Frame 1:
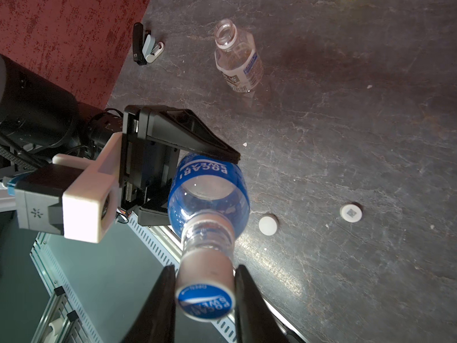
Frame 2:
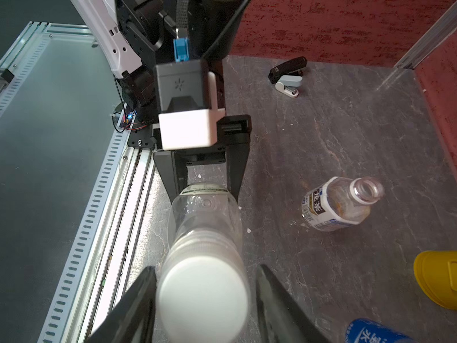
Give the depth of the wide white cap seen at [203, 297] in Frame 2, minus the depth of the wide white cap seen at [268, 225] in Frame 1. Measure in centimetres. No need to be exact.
-33cm
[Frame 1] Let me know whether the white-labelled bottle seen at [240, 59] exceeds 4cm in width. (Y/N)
Y
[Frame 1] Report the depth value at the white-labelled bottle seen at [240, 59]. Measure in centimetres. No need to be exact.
28cm
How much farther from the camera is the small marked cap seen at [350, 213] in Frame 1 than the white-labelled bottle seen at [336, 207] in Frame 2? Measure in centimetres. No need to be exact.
8cm
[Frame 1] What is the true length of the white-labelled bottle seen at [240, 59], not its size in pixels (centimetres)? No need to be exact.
12cm
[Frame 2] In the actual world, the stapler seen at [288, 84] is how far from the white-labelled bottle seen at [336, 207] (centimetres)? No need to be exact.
39cm
